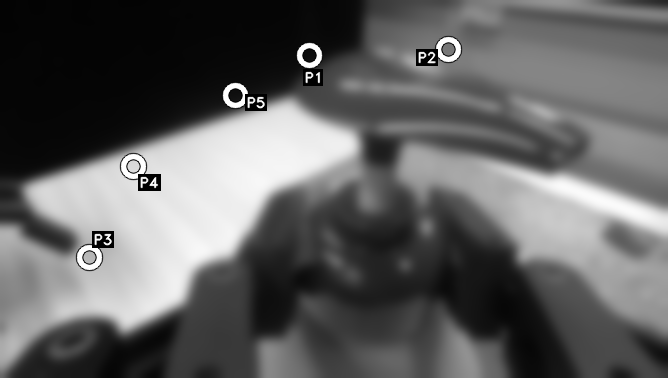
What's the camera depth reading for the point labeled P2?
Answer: 1621 mm.
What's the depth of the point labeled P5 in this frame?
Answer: 1300 mm.
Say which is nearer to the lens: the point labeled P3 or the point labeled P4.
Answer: The point labeled P3.
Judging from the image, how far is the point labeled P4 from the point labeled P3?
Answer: 166 mm.
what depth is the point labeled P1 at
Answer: 1528 mm.
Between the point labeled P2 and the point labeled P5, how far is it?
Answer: 1019 mm.
